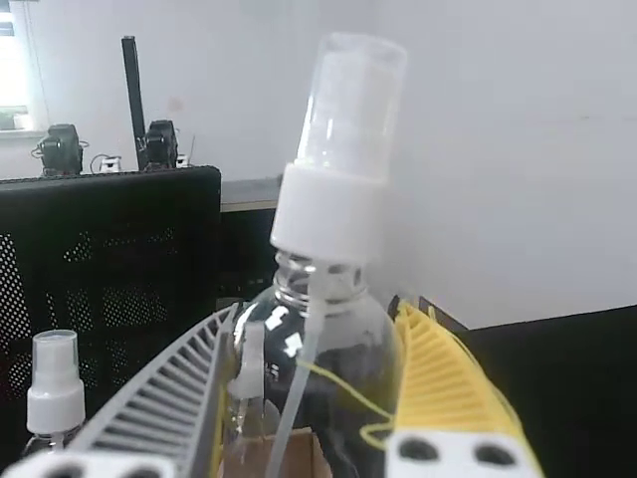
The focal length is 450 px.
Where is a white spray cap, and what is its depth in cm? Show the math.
Location: (56, 392)
Endpoints: (56, 330), (56, 432)
Size in the image = 432 - 330 = 102 px
Physical size ≈ 4.3 cm
Depth = focal length · physical size / size in the image = 450 · 4.3 / 102 = 19.0 cm
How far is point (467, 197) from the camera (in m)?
1.196
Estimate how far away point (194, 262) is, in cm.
38.5
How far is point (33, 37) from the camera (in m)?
1.546
